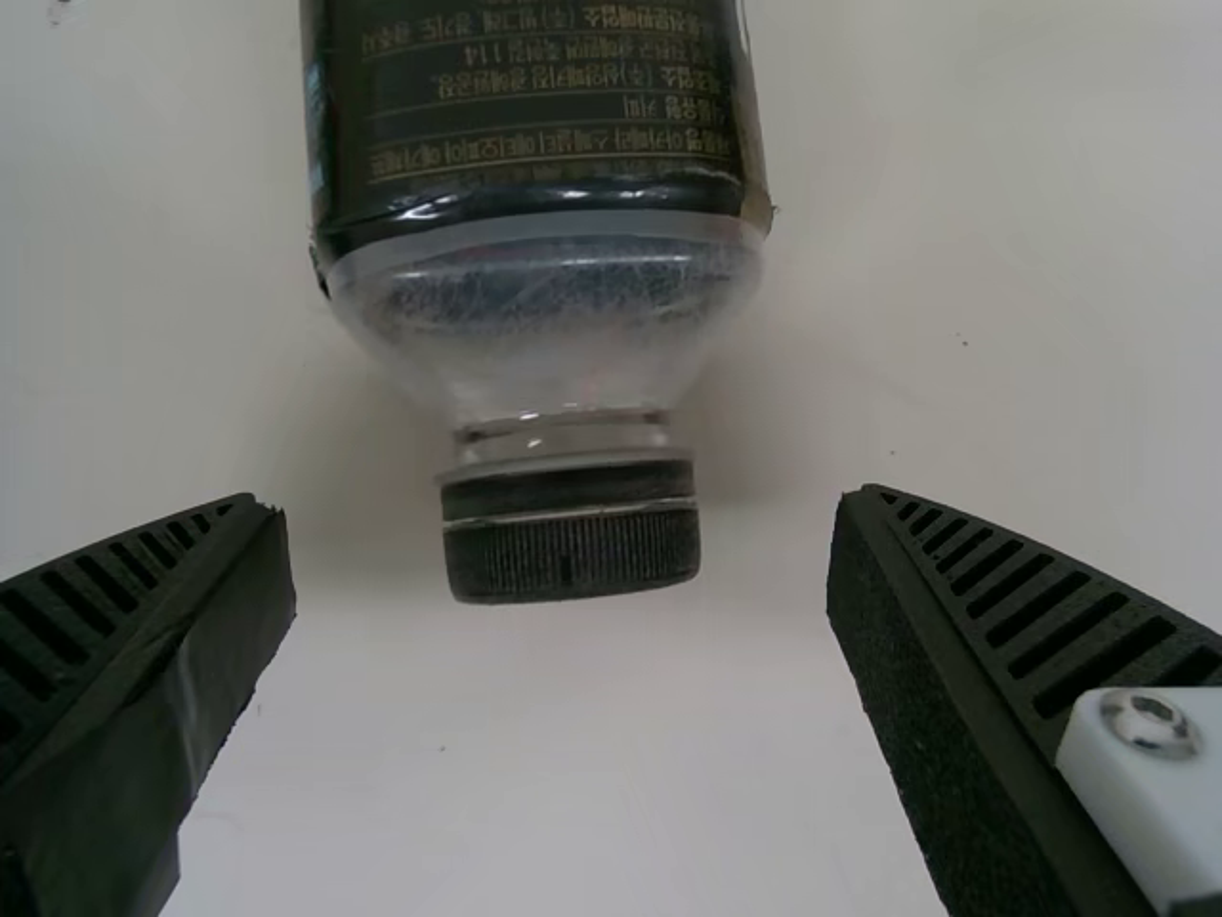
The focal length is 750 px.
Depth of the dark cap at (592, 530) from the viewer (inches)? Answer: Approx. 4.3 inches
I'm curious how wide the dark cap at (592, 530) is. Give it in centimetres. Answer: Approx. 1.9 centimetres
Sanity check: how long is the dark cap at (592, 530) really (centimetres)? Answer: Approx. 3.9 centimetres
